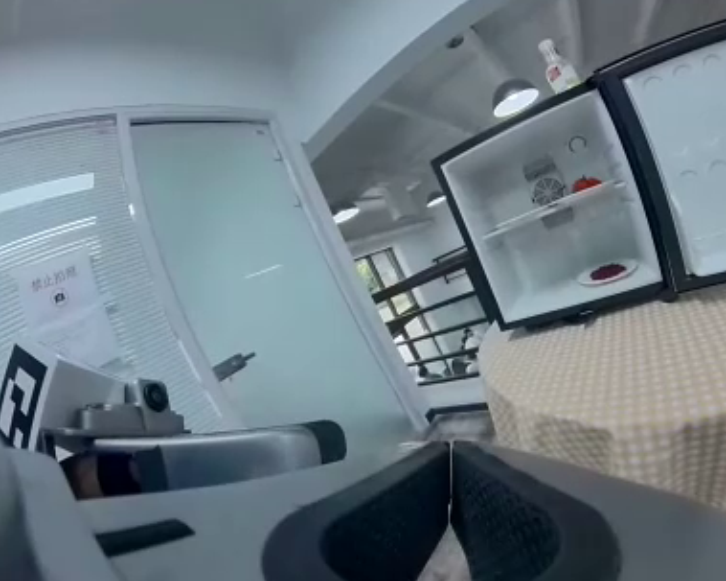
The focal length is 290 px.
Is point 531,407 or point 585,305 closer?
point 531,407

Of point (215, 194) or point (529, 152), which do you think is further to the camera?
point (215, 194)

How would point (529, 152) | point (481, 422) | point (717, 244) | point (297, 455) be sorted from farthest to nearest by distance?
point (481, 422), point (529, 152), point (717, 244), point (297, 455)

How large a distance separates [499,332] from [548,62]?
764mm

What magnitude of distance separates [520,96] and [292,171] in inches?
86.10

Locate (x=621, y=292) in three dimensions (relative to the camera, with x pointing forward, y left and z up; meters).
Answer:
(0.451, -0.533, 0.002)

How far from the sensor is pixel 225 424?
126.2 centimetres

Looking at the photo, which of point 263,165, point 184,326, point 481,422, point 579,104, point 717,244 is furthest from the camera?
point 263,165

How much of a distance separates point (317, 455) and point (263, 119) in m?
2.19

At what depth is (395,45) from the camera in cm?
135.1

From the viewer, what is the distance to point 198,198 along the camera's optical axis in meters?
1.52

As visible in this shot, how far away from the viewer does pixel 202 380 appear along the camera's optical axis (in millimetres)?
1264

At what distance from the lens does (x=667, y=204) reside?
12.55 inches

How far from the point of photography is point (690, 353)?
243 millimetres

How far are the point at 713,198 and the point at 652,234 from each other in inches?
5.63

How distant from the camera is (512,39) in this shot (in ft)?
8.09

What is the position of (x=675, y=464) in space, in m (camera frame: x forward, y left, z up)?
(0.186, -0.366, -0.222)

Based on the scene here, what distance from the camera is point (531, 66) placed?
2.73m

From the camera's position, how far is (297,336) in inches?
65.86

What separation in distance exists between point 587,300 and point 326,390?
57.76 inches

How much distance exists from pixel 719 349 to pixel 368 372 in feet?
5.84

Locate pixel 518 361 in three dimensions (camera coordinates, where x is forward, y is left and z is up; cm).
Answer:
(55.5, -33.0, -15.6)

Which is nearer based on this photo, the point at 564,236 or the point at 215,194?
the point at 564,236
